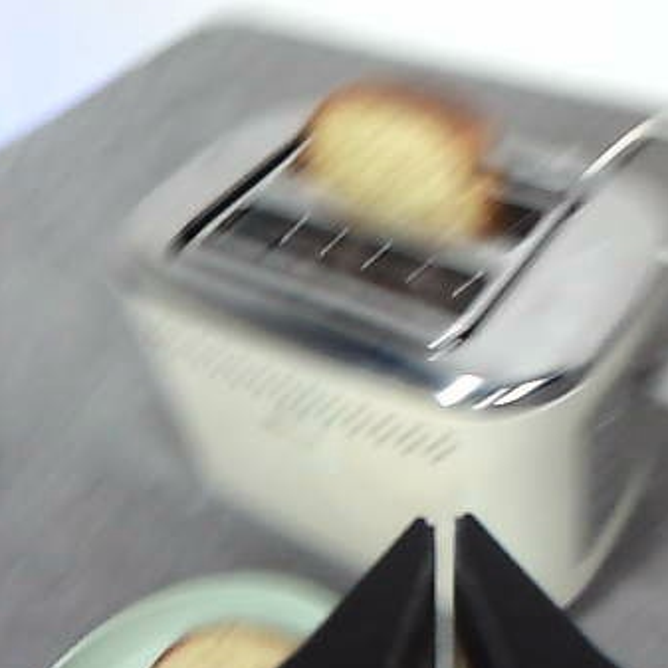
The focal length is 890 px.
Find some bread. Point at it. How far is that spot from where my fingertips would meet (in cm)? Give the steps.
Where the fingertips would meet: pixel (447, 542), depth ≈ 12.3 cm
Bread: pixel (395, 151), depth ≈ 41.6 cm
Forward = object depth − fingertip depth = 41.6 − 12.3 = 29.3 cm
Right of the fingertips ≈ -2.2 cm
Down from the fingertips ≈ -11.2 cm
Distance = √(forward² + right² + down²) = √(29.3² + (-2.2)² + (-11.2)²) = 31.4 cm
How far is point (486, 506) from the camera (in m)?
0.372
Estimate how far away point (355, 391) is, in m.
0.359
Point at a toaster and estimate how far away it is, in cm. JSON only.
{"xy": [359, 381], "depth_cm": 35.5}
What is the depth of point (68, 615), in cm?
49.4
